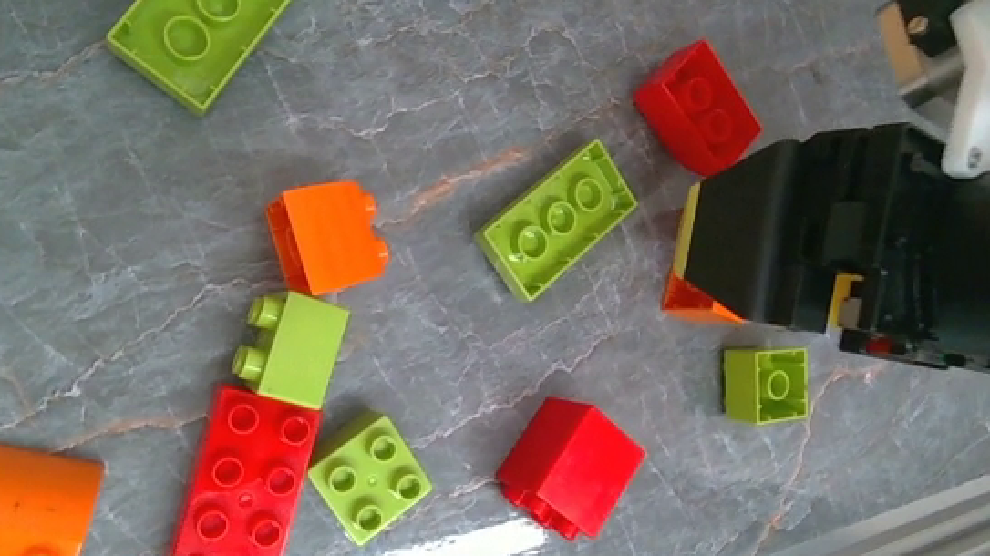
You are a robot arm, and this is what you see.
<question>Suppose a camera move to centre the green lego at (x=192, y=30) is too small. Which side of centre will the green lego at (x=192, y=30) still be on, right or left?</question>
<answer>left</answer>
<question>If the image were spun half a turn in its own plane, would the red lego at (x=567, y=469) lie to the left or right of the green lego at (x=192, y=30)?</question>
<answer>left</answer>
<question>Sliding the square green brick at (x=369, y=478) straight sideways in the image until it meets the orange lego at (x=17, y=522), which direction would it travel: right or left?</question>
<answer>left</answer>
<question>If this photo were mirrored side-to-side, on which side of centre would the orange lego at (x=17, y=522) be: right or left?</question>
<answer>right</answer>
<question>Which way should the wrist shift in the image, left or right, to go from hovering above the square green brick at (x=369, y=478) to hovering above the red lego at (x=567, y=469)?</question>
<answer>right</answer>
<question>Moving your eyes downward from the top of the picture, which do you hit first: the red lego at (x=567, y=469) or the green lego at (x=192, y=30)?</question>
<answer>the green lego</answer>
